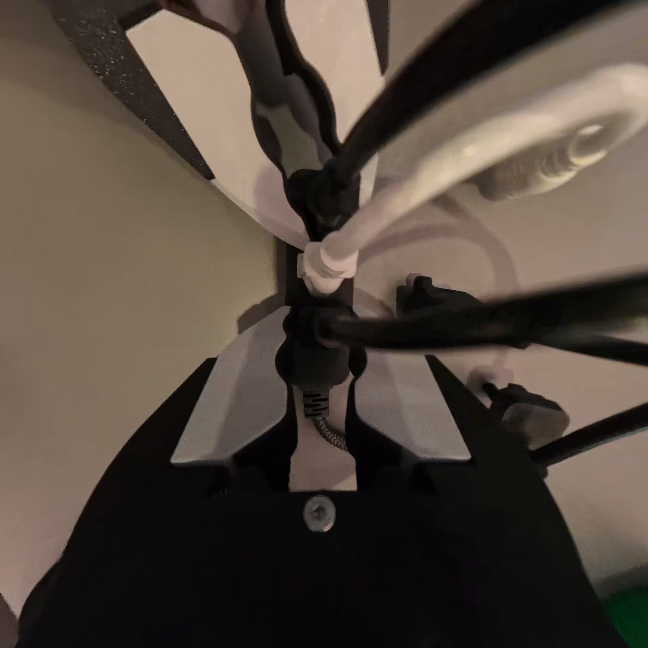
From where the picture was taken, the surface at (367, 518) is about 4.9cm away.
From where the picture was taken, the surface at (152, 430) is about 7.0cm away.
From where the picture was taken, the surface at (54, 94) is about 14.7cm away.
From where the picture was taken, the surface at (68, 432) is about 16.9cm away.
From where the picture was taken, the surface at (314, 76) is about 9.5cm away.
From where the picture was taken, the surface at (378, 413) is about 7.4cm away.
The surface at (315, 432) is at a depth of 18.6cm.
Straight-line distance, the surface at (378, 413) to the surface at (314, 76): 11.5cm.
